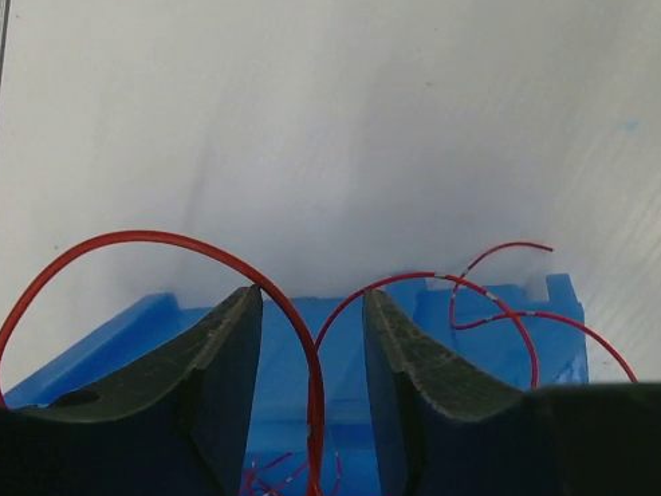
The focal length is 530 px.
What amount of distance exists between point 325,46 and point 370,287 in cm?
11.0

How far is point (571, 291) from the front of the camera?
19.6 centimetres

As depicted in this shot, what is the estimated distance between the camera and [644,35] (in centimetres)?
18.8

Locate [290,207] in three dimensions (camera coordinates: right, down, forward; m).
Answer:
(-0.019, -0.020, 0.250)

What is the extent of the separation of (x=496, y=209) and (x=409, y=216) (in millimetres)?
38

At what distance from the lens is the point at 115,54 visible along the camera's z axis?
0.25 m

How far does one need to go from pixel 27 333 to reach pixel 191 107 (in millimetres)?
192

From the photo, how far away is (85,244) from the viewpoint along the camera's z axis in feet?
0.95

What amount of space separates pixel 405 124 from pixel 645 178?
97mm

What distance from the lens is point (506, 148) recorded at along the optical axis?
214 mm

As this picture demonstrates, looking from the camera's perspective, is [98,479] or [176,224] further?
[176,224]

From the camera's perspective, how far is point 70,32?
0.25m

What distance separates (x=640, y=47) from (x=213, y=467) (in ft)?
0.66

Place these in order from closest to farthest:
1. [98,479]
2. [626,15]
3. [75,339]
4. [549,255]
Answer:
1. [98,479]
2. [626,15]
3. [549,255]
4. [75,339]

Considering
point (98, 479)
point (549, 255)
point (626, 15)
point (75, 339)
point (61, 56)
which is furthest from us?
point (75, 339)

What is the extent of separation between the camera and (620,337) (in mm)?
227

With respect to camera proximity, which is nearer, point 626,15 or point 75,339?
point 626,15

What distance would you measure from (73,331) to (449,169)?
0.24 m

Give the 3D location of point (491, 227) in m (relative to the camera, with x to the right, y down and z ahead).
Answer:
(0.070, -0.009, 0.227)

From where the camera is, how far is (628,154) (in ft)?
0.66

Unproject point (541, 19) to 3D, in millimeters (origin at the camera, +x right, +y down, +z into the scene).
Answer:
(79, -86, 195)

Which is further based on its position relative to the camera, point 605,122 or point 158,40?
point 158,40

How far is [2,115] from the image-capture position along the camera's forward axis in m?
0.28
